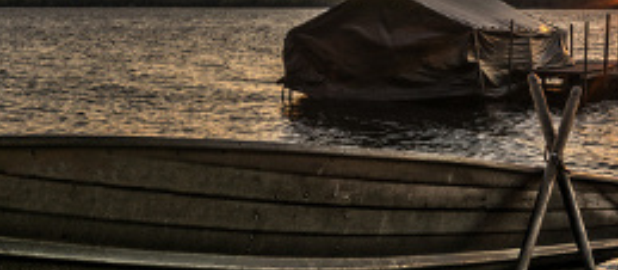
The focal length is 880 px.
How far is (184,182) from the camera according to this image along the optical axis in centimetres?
570

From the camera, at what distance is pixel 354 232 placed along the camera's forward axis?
652 cm

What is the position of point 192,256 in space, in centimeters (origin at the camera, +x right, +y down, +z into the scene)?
(-77, 80, 590)

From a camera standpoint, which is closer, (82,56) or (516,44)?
(516,44)

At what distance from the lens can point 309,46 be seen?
27.7m

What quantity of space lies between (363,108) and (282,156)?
21690mm

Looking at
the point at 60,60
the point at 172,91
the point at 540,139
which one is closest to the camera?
the point at 540,139

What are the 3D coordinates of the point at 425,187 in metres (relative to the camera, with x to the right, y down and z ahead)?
(0.90, 0.40, 6.75)

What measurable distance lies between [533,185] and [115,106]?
2354 centimetres

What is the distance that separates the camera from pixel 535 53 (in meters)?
32.7

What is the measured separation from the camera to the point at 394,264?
6.82 m

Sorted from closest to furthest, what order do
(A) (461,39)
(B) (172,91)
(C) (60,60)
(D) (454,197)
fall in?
1. (D) (454,197)
2. (A) (461,39)
3. (B) (172,91)
4. (C) (60,60)

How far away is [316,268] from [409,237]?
862 millimetres

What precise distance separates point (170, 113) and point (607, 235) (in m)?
20.5

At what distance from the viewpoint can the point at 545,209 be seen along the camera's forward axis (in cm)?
770

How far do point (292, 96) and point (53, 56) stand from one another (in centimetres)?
3264

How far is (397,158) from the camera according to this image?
21.3 feet

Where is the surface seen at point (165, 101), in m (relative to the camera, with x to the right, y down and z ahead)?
(-5.03, -1.19, 30.91)

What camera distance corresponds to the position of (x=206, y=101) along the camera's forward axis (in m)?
31.1

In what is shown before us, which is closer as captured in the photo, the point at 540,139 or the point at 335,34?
the point at 540,139

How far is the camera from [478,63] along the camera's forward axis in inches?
1068

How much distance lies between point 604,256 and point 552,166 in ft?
5.68
